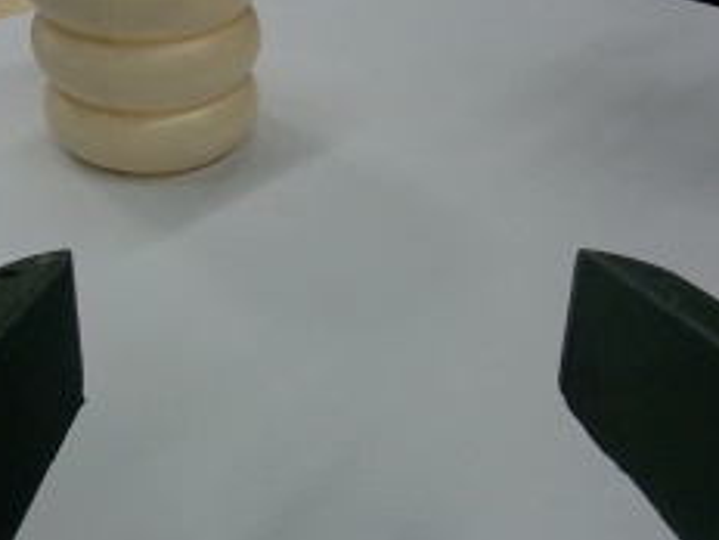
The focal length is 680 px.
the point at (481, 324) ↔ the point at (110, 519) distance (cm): 14.5
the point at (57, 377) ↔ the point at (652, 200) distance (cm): 30.8
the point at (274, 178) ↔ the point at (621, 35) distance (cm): 30.3
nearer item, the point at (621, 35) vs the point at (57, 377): point at (57, 377)
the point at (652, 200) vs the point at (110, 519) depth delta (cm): 15.4
